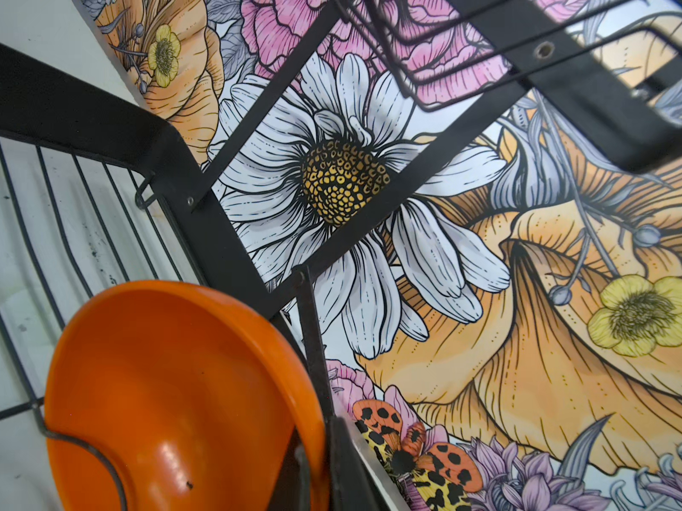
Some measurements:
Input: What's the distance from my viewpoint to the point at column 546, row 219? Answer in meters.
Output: 0.25 meters
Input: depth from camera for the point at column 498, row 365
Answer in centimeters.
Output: 26 centimeters
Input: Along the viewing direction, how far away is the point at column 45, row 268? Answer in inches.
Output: 6 inches
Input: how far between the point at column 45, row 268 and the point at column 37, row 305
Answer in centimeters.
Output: 2 centimeters
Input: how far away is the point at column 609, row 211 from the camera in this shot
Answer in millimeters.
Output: 233 millimeters
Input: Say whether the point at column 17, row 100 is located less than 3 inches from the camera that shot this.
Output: no
